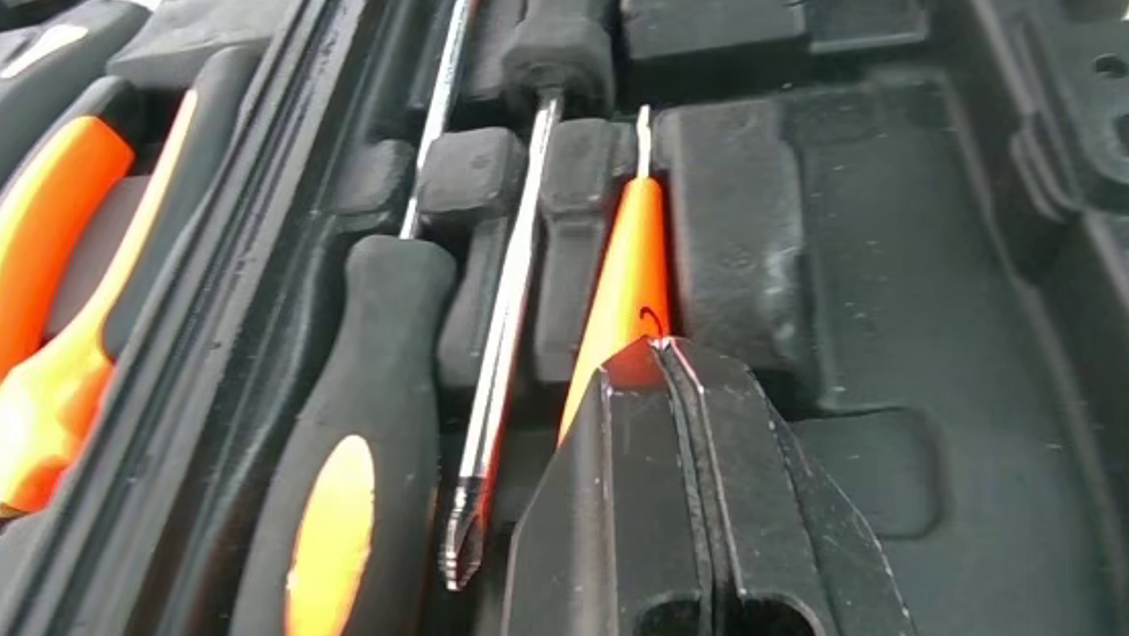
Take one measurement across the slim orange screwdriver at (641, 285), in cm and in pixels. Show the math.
True span ~ 1.1 cm
Edges: (600, 275), (669, 293)
Span in the image = sqrt((669 - 600)**2 + (293 - 275)**2) = 71 px
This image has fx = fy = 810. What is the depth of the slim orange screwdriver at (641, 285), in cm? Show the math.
Depth = focal length * true span / span in the image = 810 * 1.1 / 71 = 12.5 cm
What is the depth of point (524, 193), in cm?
14.2
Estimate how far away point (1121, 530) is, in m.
0.097
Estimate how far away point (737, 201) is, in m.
0.124
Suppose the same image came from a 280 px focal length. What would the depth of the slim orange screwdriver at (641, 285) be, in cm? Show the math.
Depth = focal length * true span / span in the image = 280 * 1.1 / 71 = 4.3 cm
